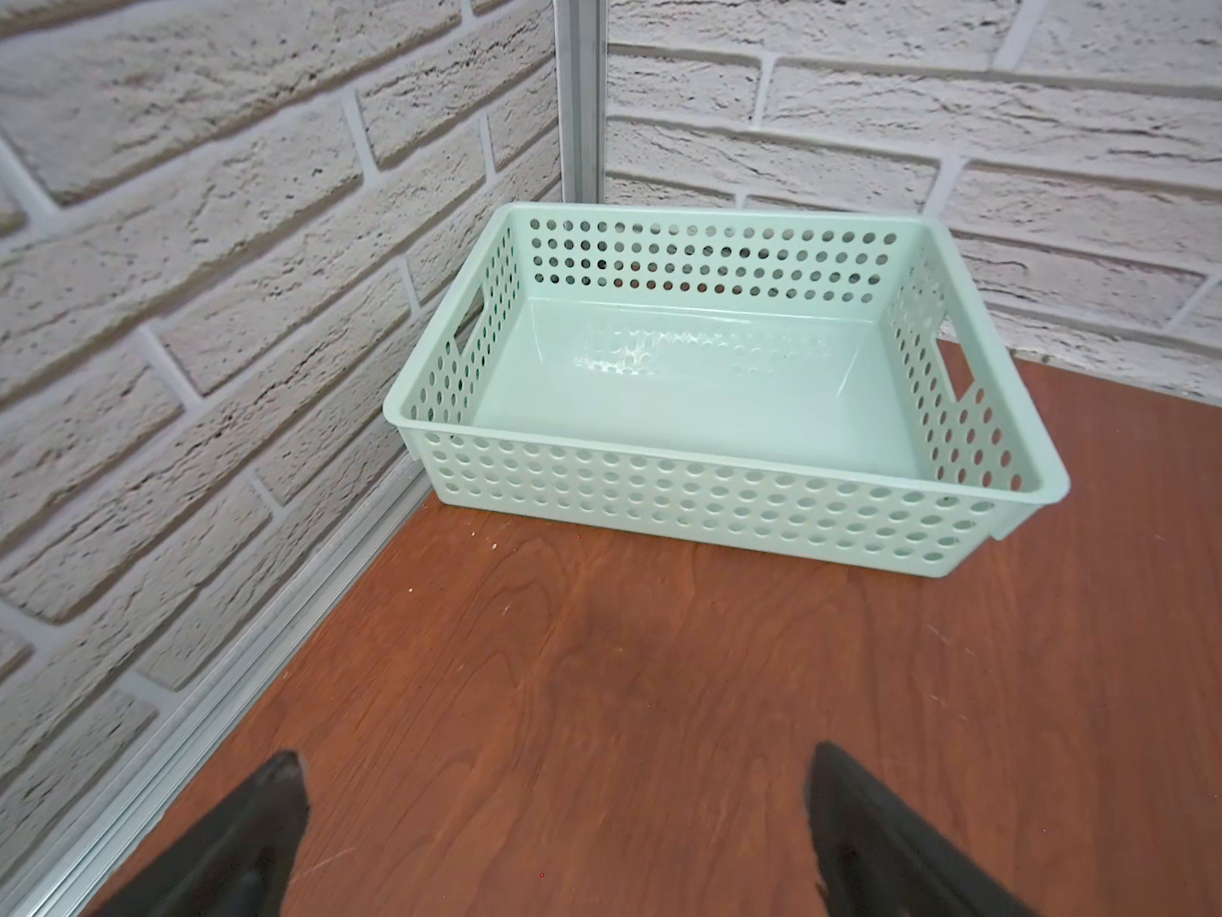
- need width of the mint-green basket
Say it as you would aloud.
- thirty-four centimetres
